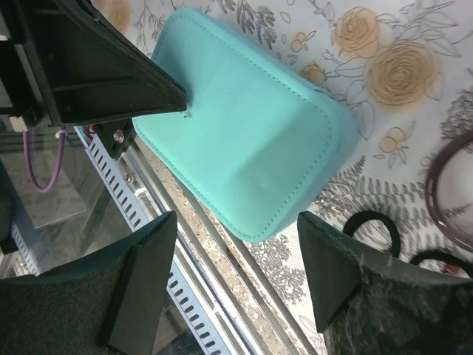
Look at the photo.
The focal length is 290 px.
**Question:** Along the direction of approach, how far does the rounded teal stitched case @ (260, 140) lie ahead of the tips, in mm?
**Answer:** 53 mm

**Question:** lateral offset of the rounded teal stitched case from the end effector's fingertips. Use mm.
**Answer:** right 14 mm

